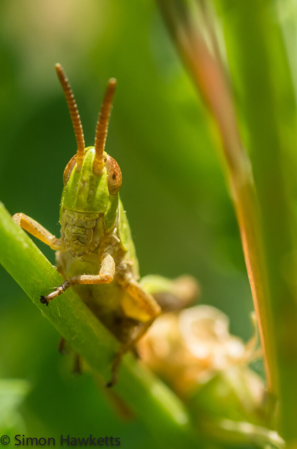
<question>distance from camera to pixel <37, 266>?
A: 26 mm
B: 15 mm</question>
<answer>A: 26 mm</answer>
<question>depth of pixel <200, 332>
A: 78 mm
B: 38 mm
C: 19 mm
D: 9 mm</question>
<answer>B: 38 mm</answer>
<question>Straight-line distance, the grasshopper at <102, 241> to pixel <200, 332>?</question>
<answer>9 mm.</answer>
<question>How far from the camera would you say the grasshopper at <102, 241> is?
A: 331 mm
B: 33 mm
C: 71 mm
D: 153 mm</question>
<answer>B: 33 mm</answer>
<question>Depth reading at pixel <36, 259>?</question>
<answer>26 mm.</answer>
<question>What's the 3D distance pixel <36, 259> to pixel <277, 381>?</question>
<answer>11 mm.</answer>
